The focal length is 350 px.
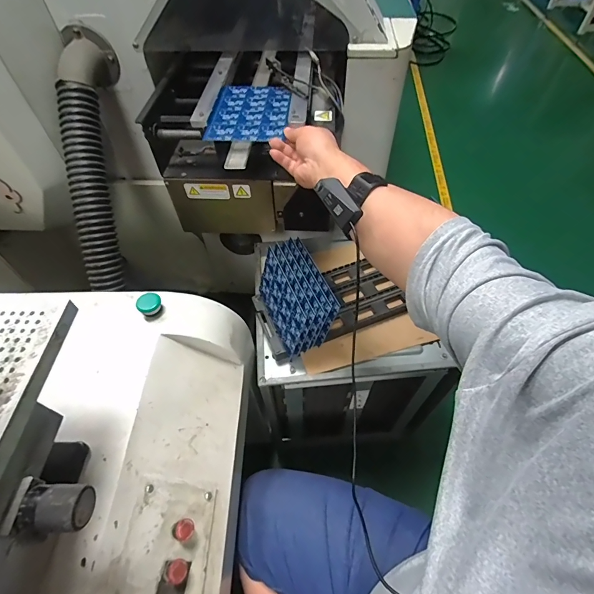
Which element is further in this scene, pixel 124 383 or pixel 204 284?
pixel 204 284

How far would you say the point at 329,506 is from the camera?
1.830ft

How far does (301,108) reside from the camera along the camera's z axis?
2.031 ft

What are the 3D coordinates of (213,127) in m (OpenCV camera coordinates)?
(-0.143, -0.291, 0.602)

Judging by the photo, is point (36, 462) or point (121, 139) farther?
point (121, 139)

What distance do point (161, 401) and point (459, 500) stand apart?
1.313 feet

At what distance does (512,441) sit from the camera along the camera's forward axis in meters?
0.270

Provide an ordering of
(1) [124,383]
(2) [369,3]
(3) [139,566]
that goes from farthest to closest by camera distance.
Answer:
(2) [369,3] > (1) [124,383] > (3) [139,566]

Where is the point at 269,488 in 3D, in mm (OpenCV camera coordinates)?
(-47, 326, 599)

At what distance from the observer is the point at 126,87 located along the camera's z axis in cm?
82.2

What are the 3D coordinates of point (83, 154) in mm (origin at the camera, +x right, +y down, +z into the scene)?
(-443, -297, 731)

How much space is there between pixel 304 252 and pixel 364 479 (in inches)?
31.89

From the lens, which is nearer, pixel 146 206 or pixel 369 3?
pixel 369 3

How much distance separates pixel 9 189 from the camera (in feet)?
2.518

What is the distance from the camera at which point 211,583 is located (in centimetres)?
45.7

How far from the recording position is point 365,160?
0.909 metres

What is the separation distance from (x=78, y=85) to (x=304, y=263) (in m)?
0.589

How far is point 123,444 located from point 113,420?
3.6cm

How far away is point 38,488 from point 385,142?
2.910ft

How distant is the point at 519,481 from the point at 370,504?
1.225ft

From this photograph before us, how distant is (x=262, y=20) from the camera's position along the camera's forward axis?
959mm

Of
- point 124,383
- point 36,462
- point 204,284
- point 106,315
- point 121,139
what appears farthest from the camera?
point 204,284

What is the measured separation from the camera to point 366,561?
49.9cm
